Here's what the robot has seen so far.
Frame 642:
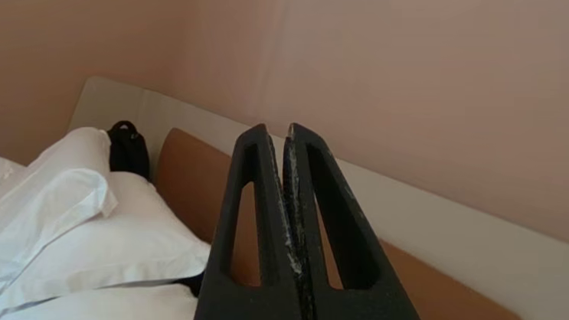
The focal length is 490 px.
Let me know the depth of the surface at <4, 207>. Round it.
~1.3 m
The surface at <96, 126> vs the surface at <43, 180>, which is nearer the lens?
The surface at <43, 180>
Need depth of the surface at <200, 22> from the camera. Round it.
~2.4 m
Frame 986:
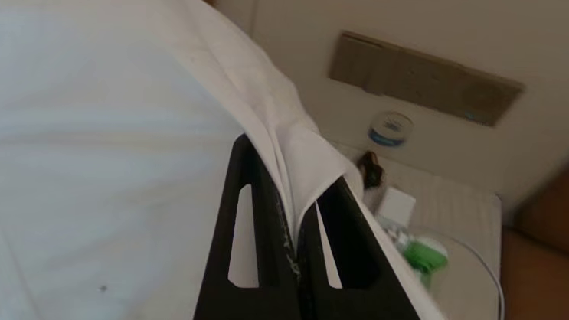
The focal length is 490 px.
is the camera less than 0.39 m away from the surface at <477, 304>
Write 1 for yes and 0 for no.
0
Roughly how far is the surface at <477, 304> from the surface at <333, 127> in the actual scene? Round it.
~0.4 m
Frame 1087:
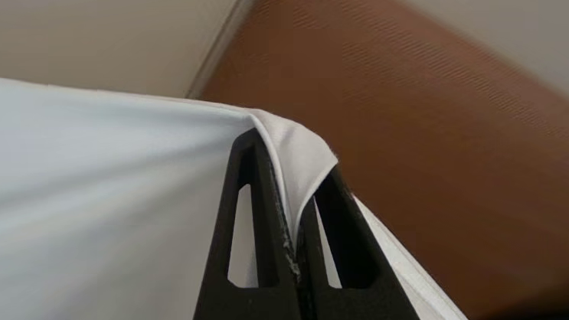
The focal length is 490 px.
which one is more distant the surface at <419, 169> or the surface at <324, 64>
The surface at <419, 169>
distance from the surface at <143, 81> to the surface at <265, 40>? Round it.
~0.1 m
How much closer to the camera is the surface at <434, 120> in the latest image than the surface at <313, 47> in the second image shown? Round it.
0.3 m
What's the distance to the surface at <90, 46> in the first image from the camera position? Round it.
~2.5 m
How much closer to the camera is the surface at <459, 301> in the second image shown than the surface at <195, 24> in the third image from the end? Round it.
1.6 m
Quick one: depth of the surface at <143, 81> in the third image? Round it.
~0.4 m
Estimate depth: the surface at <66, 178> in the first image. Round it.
~1.2 m
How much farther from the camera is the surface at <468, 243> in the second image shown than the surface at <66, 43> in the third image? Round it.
0.5 m
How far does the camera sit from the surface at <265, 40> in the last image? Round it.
~0.4 m
